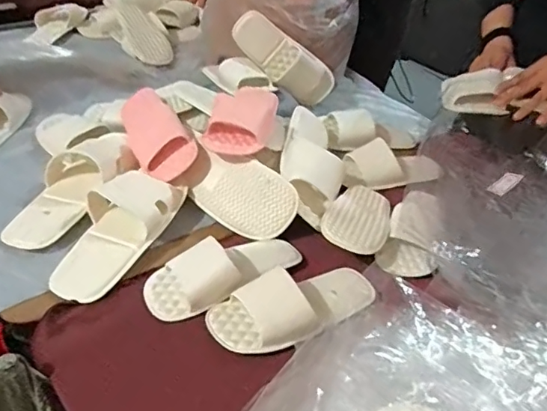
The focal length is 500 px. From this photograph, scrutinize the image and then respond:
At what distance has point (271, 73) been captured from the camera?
1.14 meters

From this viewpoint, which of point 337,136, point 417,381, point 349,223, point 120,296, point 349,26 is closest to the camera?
point 417,381

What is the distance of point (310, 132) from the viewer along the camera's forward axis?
97.6 centimetres

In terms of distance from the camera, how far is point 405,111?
1.28m

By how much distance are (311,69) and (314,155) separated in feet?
0.96

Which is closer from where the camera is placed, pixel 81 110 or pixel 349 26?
pixel 81 110

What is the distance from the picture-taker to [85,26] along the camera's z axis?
1431 mm

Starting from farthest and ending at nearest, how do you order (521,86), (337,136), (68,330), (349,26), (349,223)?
(349,26) → (337,136) → (521,86) → (349,223) → (68,330)

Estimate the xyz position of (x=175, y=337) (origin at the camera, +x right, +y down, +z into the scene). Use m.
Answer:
(-0.128, 0.172, 0.642)

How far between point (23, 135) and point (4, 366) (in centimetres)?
55.8

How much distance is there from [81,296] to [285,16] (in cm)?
75.6

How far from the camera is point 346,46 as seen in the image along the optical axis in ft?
3.94

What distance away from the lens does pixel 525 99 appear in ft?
2.77

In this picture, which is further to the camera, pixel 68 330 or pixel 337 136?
pixel 337 136

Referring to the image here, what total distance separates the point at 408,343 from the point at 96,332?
1.293 ft

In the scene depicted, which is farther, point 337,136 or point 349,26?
point 349,26

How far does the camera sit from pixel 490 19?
1076 mm

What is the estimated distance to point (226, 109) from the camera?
86.5 cm

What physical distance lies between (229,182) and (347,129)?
1.138 ft

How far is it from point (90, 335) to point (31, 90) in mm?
754

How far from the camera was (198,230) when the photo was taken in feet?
2.73

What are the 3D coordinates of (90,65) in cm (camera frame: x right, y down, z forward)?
(-43.7, -33.2, 122.8)

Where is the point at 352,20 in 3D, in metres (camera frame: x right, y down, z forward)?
(0.179, -0.418, 1.177)
